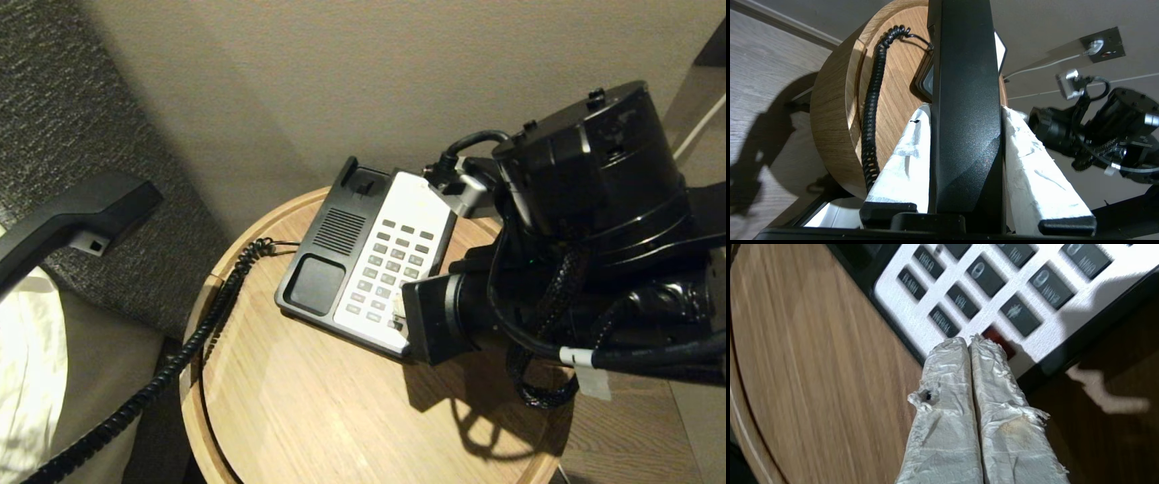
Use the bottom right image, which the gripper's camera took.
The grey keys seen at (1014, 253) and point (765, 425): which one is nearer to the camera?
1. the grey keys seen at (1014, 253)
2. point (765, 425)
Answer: 1
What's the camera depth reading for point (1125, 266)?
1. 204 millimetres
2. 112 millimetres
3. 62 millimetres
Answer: 2
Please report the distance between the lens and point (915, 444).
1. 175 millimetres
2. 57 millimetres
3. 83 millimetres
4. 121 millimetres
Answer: 3
